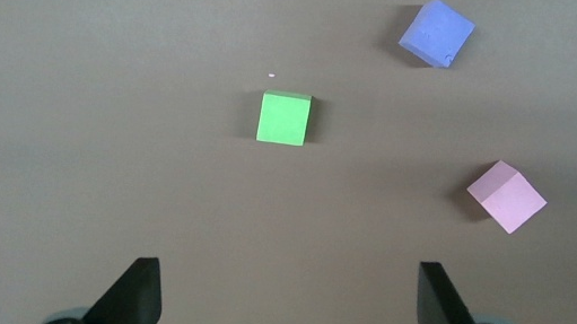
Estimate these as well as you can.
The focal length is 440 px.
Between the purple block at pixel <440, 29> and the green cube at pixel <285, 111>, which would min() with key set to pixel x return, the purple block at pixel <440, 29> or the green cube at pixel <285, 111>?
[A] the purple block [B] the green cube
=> B
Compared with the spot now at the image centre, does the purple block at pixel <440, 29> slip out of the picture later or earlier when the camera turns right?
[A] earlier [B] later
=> B
